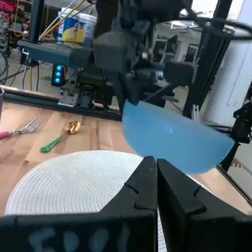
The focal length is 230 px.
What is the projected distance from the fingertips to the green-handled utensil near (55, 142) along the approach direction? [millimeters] 269
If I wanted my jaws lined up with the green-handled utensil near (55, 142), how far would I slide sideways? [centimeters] 15.6 left
